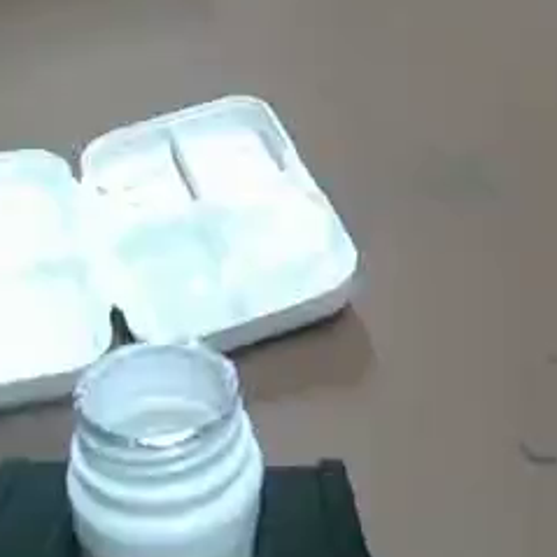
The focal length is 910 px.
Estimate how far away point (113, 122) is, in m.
0.379
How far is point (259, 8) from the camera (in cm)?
44.4
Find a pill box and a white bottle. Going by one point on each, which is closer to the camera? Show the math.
Pill box: at (87, 243), depth ≈ 30.4 cm
White bottle: at (157, 476), depth ≈ 12.4 cm
Depths: 12.4 < 30.4
Closer to the camera: white bottle
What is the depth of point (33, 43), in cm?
42.8
